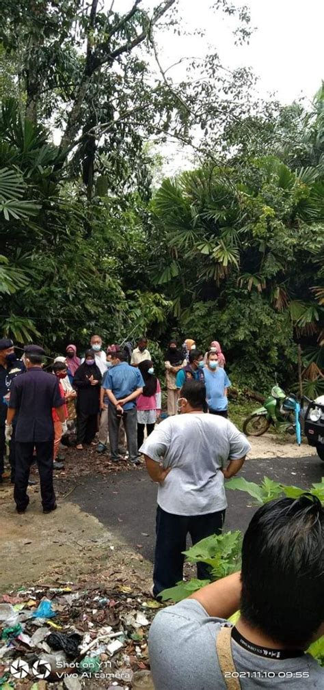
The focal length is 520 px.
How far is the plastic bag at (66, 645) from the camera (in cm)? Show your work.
Edges: (46, 640), (81, 640)
Real size ≈ 19.9 cm
Size in the image = 81 − 46 = 35 px
Depth = focal length × real size ÷ size in the image = 520 × 19.9 ÷ 35 = 295.7 cm
